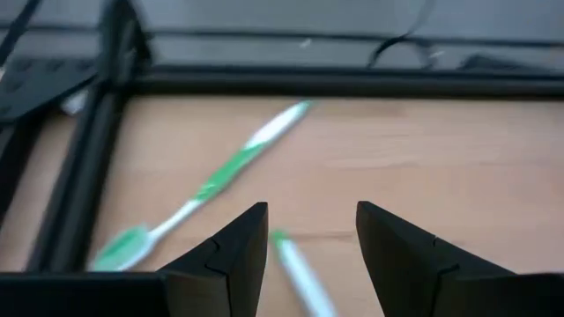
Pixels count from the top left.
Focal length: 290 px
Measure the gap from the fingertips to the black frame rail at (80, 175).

159 millimeters

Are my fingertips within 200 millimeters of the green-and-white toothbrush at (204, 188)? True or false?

True

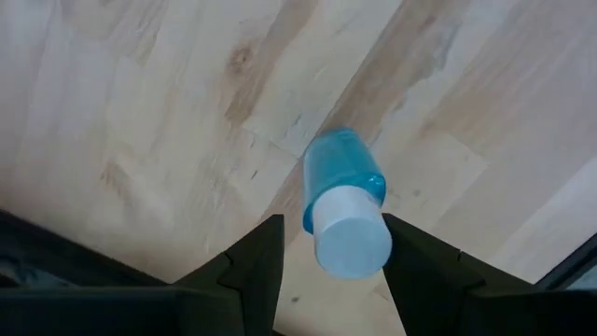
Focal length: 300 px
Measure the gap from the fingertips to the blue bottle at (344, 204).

18 millimeters

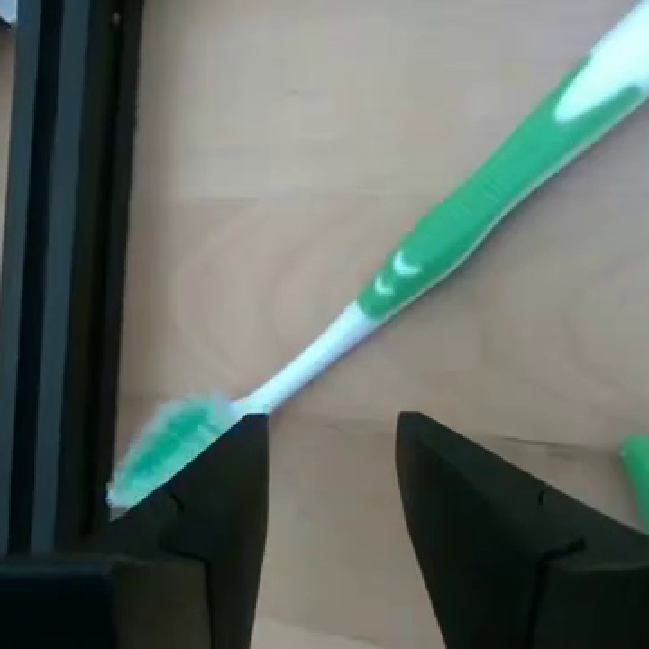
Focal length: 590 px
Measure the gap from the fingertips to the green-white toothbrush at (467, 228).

49 millimeters

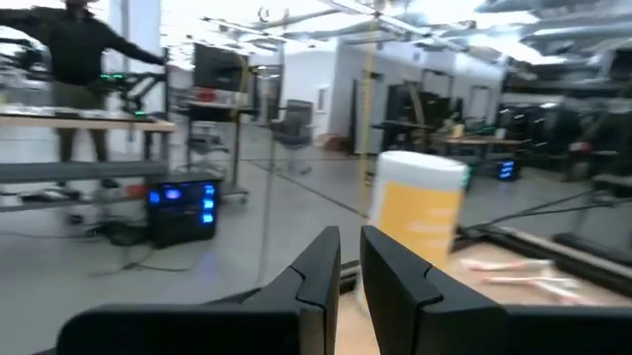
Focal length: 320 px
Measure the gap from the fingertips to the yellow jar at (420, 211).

284 millimeters

